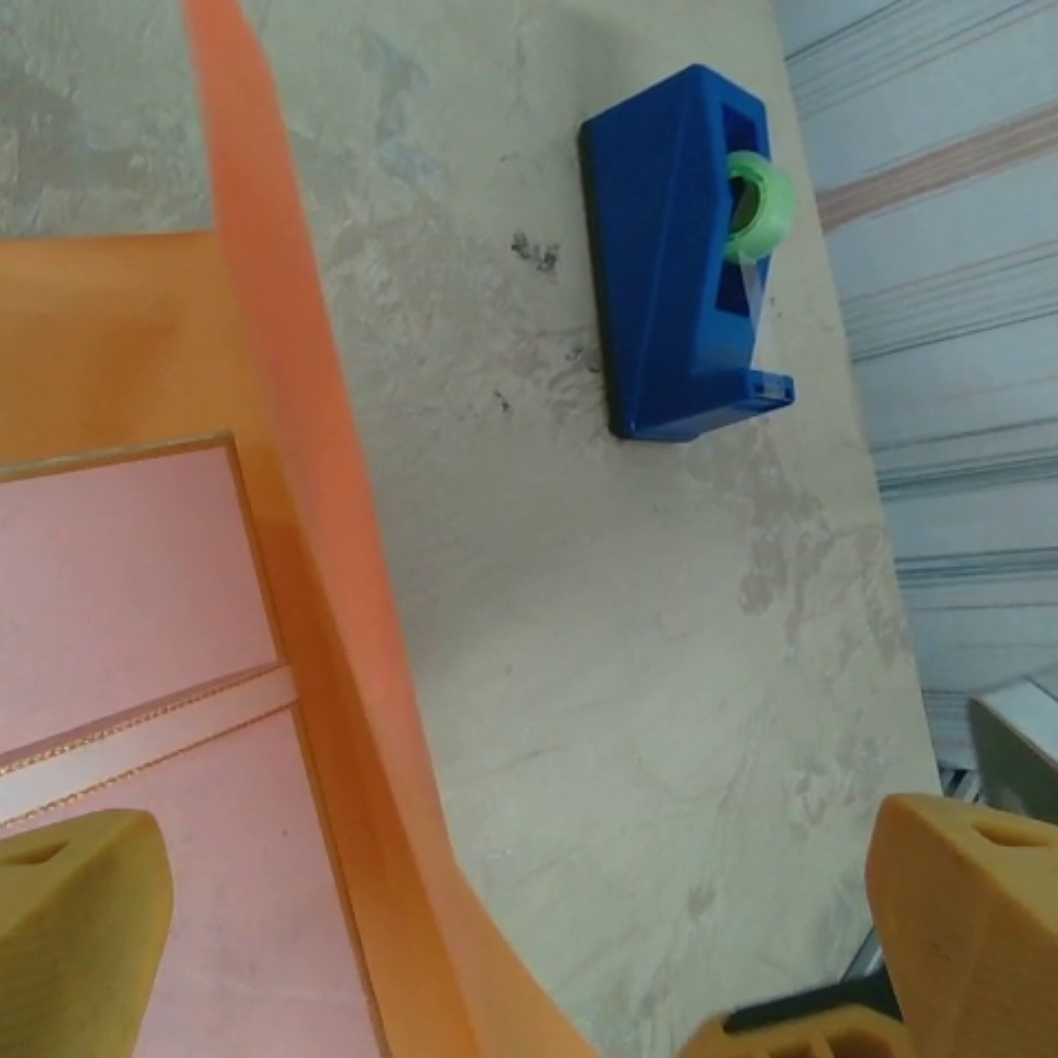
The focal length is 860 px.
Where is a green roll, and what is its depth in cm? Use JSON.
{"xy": [763, 214], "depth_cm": 37.0}
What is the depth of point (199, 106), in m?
0.265
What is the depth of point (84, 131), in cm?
23.9
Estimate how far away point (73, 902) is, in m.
0.077
